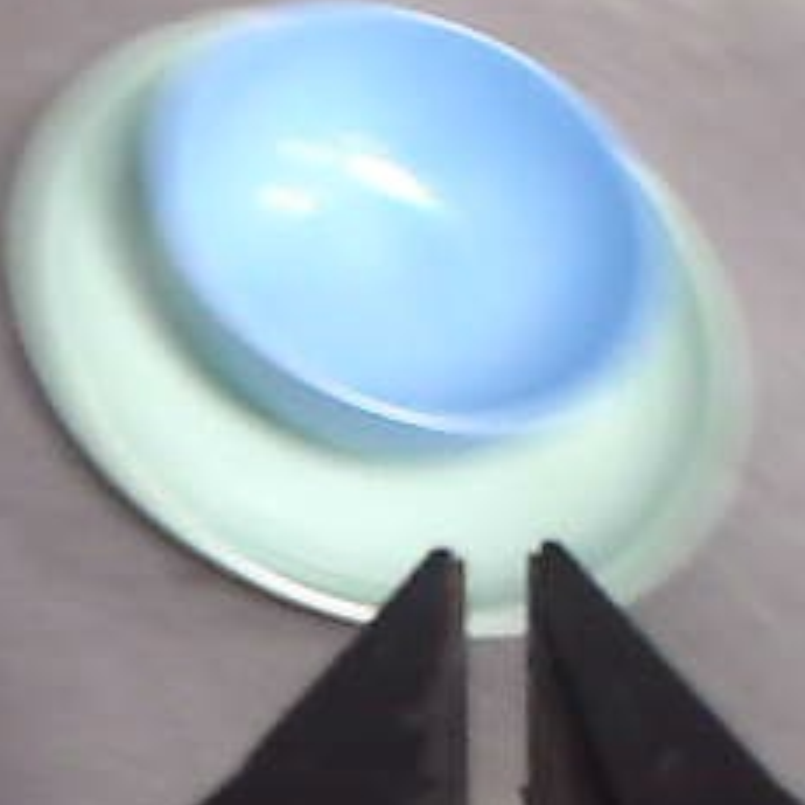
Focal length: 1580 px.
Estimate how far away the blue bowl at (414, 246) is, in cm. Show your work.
Actual size ≈ 13.7 cm
Edges: (211, 45), (570, 404)
Size in the image = √((570 − 211)² + (404 − 45)²) = 508 px
Depth = focal length × actual size / size in the image = 1580 × 13.7 / 508 = 42.6 cm
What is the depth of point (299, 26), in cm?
44.7
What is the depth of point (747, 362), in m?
0.494
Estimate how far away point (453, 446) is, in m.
0.401
